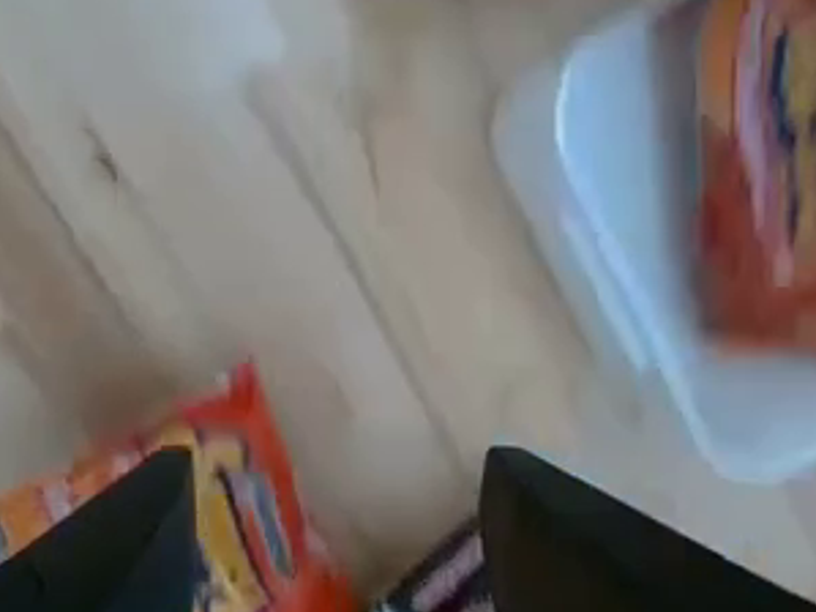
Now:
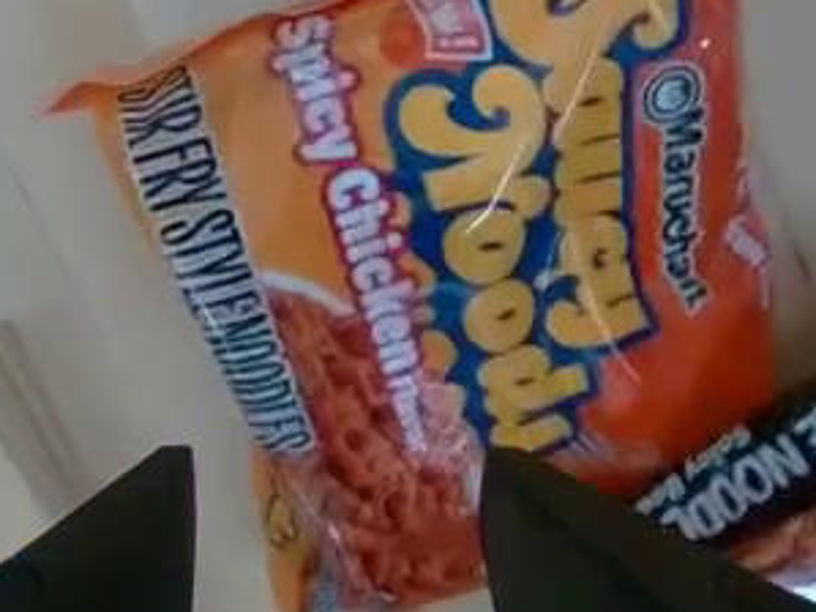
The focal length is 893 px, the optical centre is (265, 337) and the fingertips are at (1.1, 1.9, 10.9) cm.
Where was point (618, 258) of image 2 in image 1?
[245, 568]
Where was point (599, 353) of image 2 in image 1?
out of view
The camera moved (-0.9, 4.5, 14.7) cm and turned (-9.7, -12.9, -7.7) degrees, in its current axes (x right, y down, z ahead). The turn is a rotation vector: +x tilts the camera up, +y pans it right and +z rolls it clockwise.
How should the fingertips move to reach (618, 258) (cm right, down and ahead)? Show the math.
Same point in image 1: (245, 568)
Lens distortion: small
Without the rotation = (245, 568) rotated by (9.7, 12.9, 7.7) degrees = (425, 423)
Disparity in x = 425 - 618 = -193 px
Pixels from centre = 425 - 265 = 160 px
Depth = (focal length * move right - pixels from centre * move ahead) / disparity = (893 * (-0.9) - 160 * 14.7) / (-193) = (-803.7 - 2352) / (-193) = -3155.7 / (-193) = 16.4 cm
Right of the camera = (x - centre x) * depth / focal length = (618 - 265) * 16.4 / 893 = 6.5 cm
Down from the camera = (y - centre y) * depth / focal length = (258 - 337) * 16.4 / 893 = -1.5 cm
Offset = (right, down, depth) - fingertips = (6.5, -1.5, 16.4) - (1.1, 1.9, 10.9) = (5.4, -3.4, 5.5) cm
Between the fingers? no
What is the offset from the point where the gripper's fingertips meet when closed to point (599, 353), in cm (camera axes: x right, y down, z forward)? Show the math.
Same point in image 1: out of view, so can't triangulate
Depth by eye ≈ 16.5 cm
Right of the camera = (x - centre x) * depth / focal length = (599 - 265) * 16.5 / 893 = 6.2 cm
Down from the camera = (y - centre y) * depth / focal length = (353 - 337) * 16.5 / 893 = 0.3 cm
Offset = (right, down, depth) - fingertips = (6.2, 0.3, 16.5) - (1.1, 1.9, 10.9) = (5.1, -1.6, 5.6) cm
Between the fingers? no
